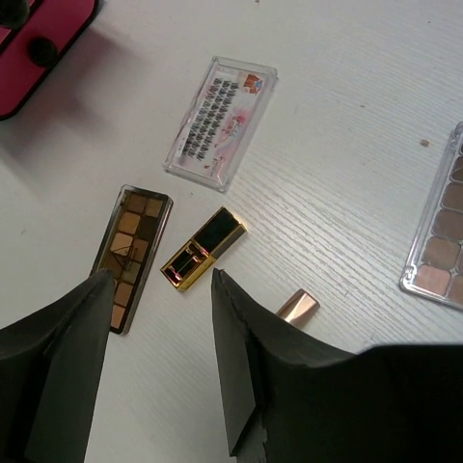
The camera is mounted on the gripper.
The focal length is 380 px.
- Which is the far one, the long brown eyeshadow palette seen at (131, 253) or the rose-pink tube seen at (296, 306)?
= long brown eyeshadow palette
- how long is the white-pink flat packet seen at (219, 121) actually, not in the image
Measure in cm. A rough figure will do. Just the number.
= 12
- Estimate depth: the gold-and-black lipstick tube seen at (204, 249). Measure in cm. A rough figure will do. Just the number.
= 30
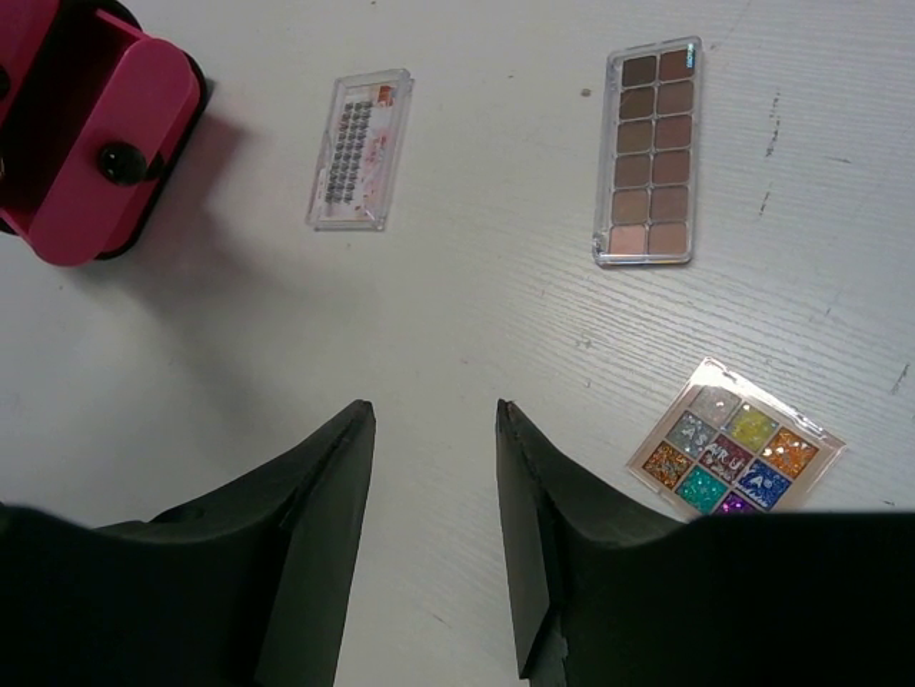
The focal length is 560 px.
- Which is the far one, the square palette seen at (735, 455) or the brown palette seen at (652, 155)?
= brown palette
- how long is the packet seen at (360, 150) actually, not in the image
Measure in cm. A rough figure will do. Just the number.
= 12
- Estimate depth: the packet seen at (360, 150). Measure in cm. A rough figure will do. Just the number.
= 41
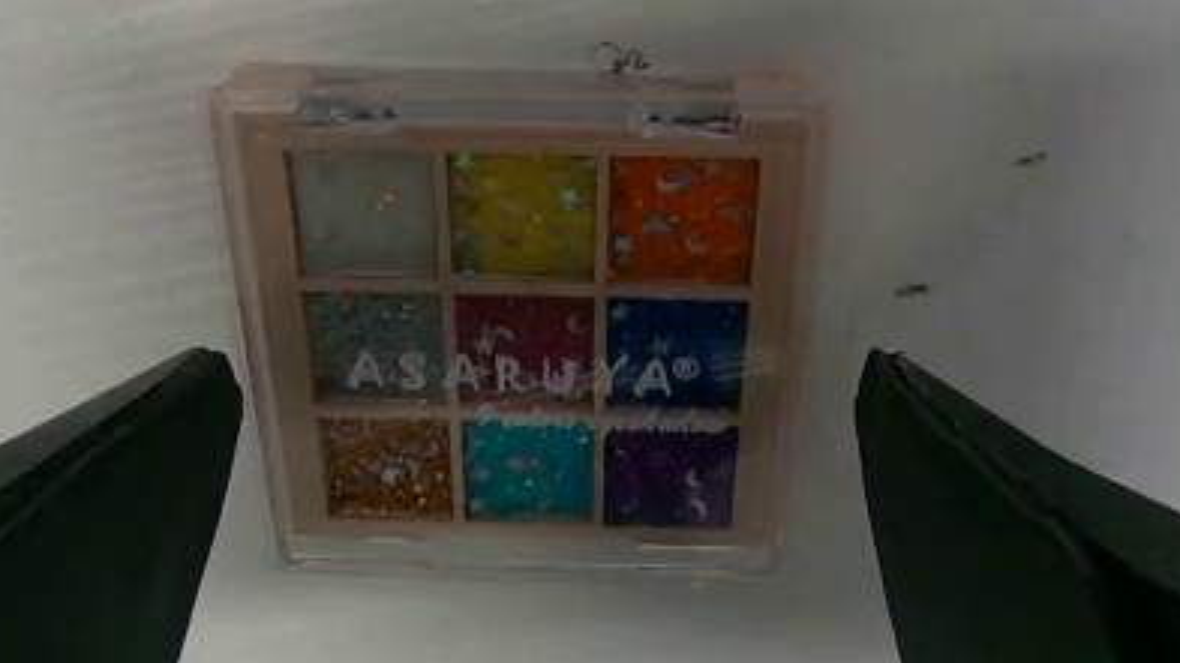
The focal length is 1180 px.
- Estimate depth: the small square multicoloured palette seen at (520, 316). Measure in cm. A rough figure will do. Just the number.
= 15
